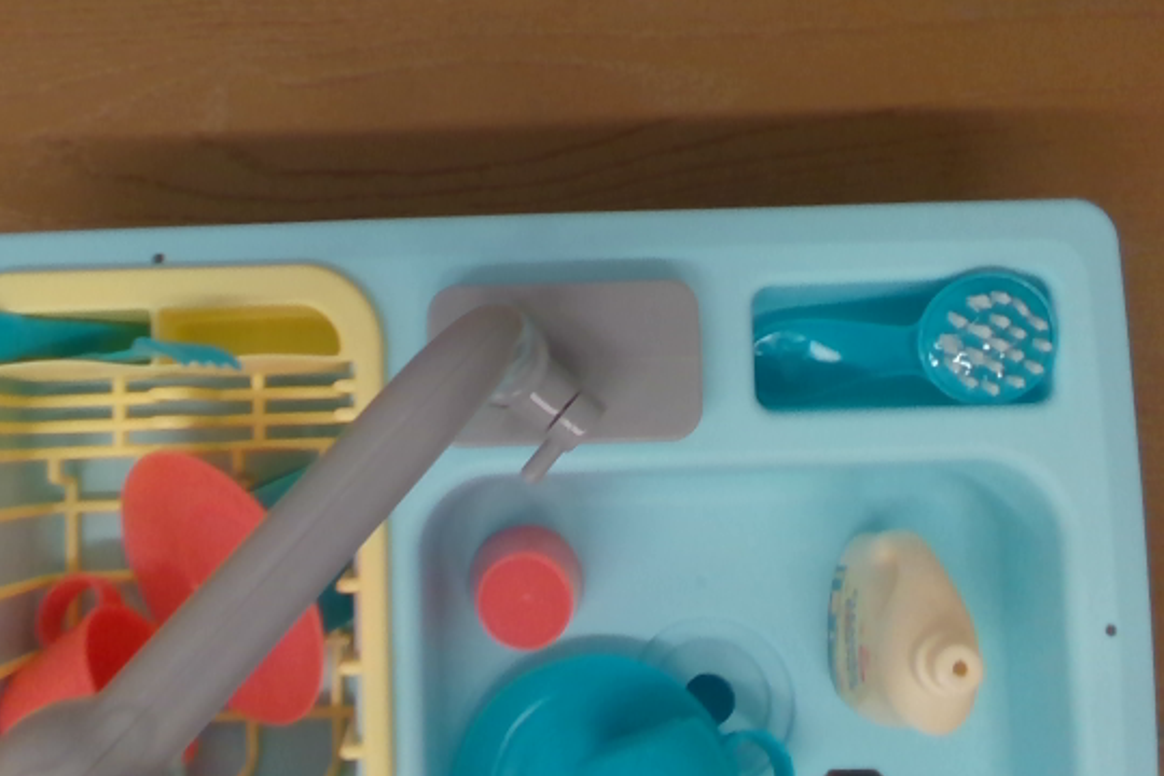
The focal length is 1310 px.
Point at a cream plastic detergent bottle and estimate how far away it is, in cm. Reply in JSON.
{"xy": [902, 634], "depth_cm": 38.7}
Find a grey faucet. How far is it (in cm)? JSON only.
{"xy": [126, 731], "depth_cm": 21.4}
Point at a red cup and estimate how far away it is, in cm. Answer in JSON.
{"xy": [78, 660], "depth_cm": 41.0}
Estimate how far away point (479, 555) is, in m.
0.46
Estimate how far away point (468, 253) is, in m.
0.41
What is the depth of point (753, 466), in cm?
41.2
